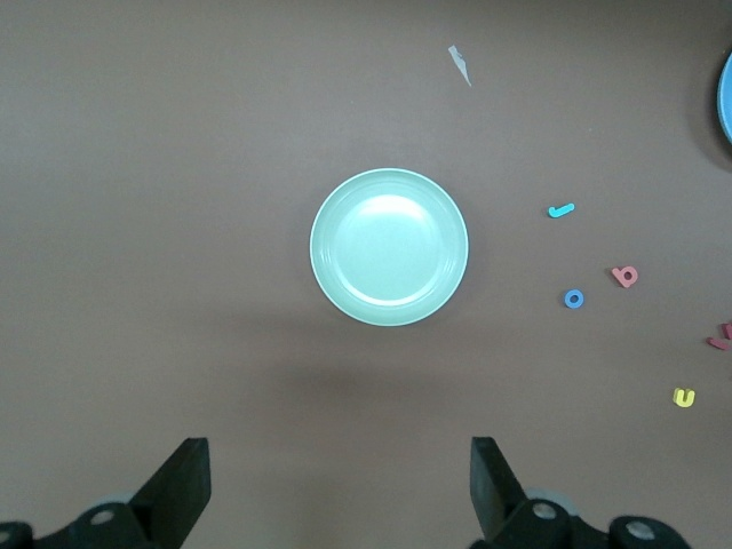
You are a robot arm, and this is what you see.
what is distance of the point at (563, 121) to the camera
Answer in centimeters. A rough figure will do.
56 centimetres
Camera-to-point at (263, 470) range? Answer in centimeters. A rough figure will do.
62 centimetres
Can you estimate how far the green plate at pixel (389, 246) is from the point at (116, 336)? Answer in centimeters. A rough figure will do.
39 centimetres
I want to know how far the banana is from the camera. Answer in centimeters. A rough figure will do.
not visible
